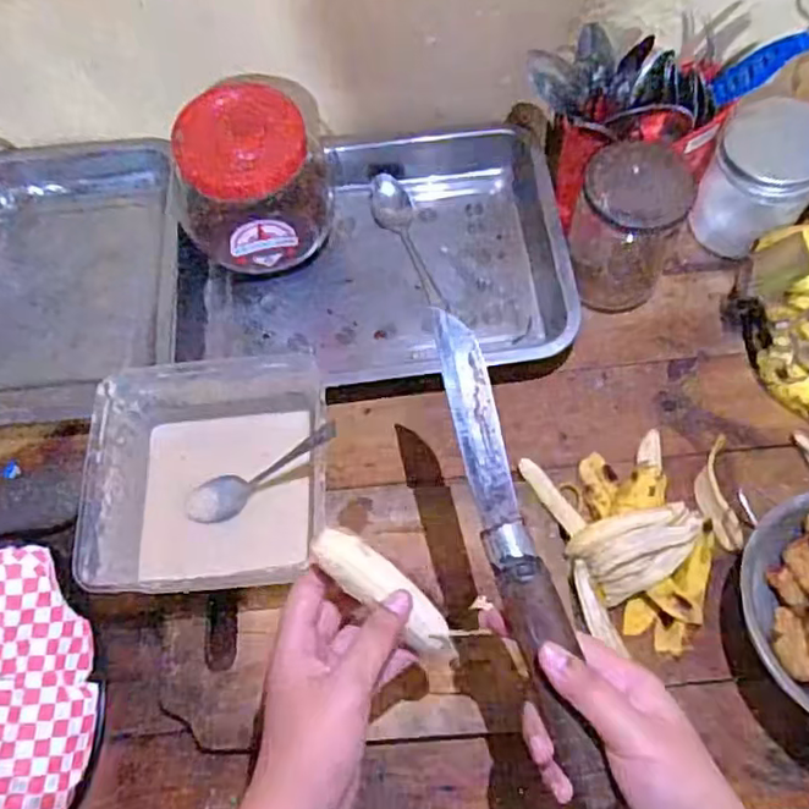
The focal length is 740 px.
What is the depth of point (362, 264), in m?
0.650
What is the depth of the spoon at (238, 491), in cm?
57.3
